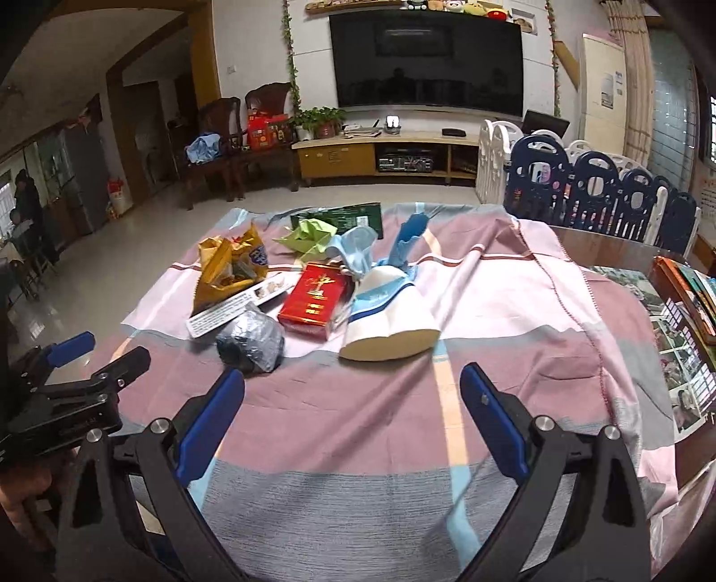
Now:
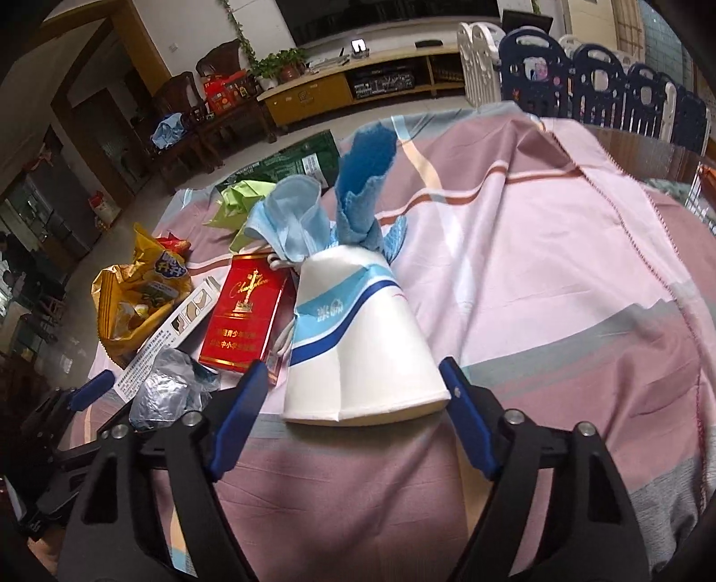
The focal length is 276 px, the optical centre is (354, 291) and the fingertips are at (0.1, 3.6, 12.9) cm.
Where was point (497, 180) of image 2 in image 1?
[475, 255]
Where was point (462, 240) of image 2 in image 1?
[448, 283]
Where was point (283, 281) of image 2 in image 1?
[344, 283]
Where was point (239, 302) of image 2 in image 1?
[312, 289]
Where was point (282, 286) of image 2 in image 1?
[343, 286]
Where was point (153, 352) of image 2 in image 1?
[234, 305]
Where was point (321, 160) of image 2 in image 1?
[369, 221]
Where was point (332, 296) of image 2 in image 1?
[381, 290]
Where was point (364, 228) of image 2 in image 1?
[403, 260]
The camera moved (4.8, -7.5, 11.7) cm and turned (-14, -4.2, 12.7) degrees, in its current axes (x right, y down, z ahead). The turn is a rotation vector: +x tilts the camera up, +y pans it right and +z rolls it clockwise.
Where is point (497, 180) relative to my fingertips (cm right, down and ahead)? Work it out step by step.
In image 1: (475, 255)
Lens distortion: too large to triangulate
Estimated depth: about 18.3 cm
Right of the camera: about 11.2 cm
Down from the camera: about -8.7 cm
From the fingertips = (right, down, depth) - fingertips = (11.2, -8.7, 18.3) - (0.1, 3.6, 12.9) = (11.1, -12.3, 5.4) cm
Between the fingers? no
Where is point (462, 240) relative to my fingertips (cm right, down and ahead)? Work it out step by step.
In image 1: (448, 283)
Lens distortion: small
Corrected for the turn = (448, 283) rotated by (14, 4.2, -12.7) degrees = (464, 188)
Disparity in y = 188 - 240 = -52 px
Pixels from centre = 188 - 291 = -103 px
Depth = (focal length * move down - pixels from centre * move ahead) / disparity = (276 * (-7.5) - (-103) * 11.7) / (-52) = (-2070 - (-1205.1)) / (-52) = -864.9 / (-52) = 16.6 cm
Right of the camera: about 6.9 cm
Down from the camera: about -3.2 cm
From the fingertips = (right, down, depth) - fingertips = (6.9, -3.2, 16.6) - (0.1, 3.6, 12.9) = (6.8, -6.8, 3.7) cm
Between the fingers? no
